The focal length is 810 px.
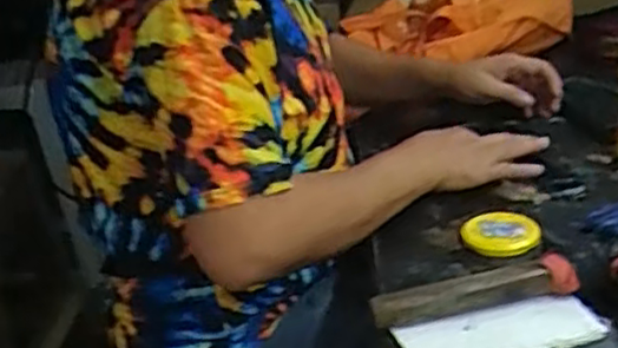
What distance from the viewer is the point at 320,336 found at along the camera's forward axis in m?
0.82

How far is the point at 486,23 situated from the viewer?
109.6cm

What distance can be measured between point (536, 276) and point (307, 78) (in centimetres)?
29.3

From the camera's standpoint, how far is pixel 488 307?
648mm

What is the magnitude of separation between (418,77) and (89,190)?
16.06 inches

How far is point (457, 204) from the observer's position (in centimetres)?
83.0

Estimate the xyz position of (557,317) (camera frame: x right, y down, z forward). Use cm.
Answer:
(19.4, 11.3, 62.7)

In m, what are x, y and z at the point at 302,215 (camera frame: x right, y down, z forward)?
(-0.005, 0.036, 0.702)

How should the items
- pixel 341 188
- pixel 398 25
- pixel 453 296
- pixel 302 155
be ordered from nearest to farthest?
pixel 453 296 < pixel 341 188 < pixel 302 155 < pixel 398 25

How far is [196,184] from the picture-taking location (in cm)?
69.2

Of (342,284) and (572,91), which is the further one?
(572,91)

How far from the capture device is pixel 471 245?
747mm

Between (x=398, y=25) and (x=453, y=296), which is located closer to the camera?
(x=453, y=296)

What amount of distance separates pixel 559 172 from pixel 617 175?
0.213 feet

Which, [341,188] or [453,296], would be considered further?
[341,188]

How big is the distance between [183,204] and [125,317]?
9.83 inches

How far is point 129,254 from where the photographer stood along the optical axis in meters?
0.87

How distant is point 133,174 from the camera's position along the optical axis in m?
0.83

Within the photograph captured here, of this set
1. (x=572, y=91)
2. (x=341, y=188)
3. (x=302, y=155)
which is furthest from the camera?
(x=572, y=91)

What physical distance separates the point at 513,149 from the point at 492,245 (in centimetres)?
14.3

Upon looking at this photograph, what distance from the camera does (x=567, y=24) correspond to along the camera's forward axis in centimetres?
119.6

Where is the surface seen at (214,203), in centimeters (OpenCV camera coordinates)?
(-7.9, 2.5, 68.4)
